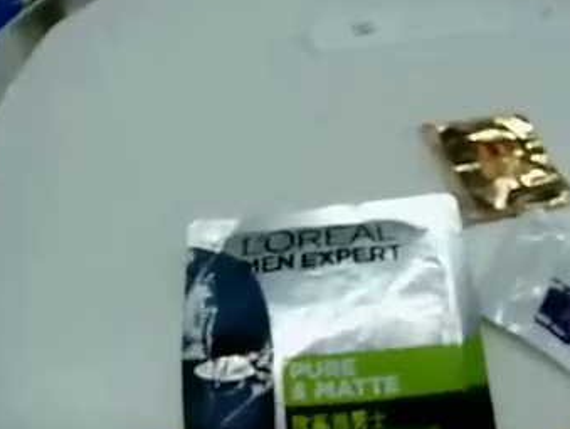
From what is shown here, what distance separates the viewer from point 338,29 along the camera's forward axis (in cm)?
25.2

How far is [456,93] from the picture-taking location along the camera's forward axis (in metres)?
0.188

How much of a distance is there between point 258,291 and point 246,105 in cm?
13.2

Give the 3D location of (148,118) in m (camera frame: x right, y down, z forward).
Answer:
(-0.097, -0.069, 0.234)

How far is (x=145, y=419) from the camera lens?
12.5 cm

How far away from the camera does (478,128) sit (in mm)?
169

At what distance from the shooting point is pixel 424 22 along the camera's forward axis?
244mm

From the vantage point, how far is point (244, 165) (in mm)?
185

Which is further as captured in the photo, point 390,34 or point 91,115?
point 91,115

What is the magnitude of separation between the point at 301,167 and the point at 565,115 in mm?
167

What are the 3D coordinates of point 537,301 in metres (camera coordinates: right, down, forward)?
(0.100, 0.032, 0.114)

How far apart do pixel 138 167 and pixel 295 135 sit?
0.097 m

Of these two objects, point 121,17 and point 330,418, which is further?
point 121,17

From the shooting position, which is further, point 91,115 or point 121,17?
point 121,17

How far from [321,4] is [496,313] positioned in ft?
0.964

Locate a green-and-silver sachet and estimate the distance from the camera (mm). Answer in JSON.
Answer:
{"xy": [342, 382], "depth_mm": 100}

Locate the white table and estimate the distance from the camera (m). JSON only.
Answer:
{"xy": [153, 130], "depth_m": 0.224}

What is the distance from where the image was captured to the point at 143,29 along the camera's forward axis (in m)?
0.355

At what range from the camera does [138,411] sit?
128mm
